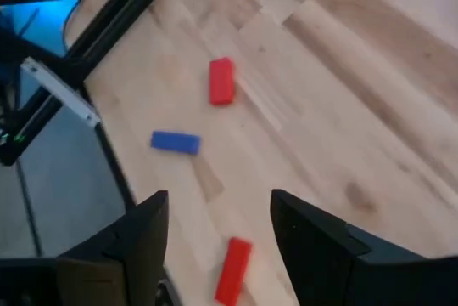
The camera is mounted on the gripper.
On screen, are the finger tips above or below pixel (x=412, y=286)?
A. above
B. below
A
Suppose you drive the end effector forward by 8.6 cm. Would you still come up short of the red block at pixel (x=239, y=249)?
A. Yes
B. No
A
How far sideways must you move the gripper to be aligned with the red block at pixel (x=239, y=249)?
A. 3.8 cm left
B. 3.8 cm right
B
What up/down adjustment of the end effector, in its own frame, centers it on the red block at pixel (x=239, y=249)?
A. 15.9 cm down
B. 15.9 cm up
A
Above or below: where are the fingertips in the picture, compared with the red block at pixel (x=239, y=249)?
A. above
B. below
A
